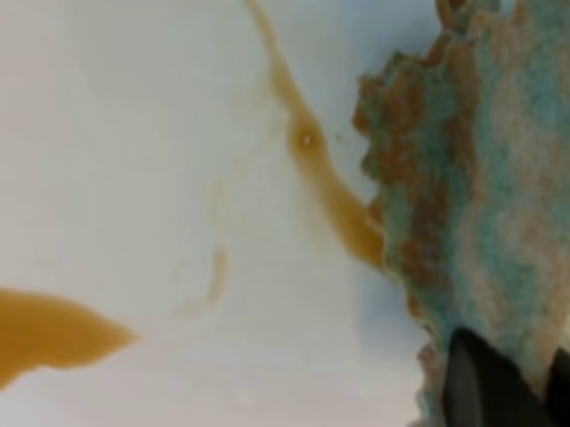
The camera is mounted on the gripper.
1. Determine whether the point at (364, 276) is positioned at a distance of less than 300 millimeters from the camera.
yes
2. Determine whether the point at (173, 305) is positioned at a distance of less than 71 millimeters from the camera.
no
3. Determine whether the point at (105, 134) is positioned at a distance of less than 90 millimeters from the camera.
no
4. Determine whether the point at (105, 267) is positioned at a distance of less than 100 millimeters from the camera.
no
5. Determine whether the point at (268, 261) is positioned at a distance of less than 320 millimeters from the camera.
yes
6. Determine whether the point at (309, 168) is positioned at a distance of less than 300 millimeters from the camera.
yes
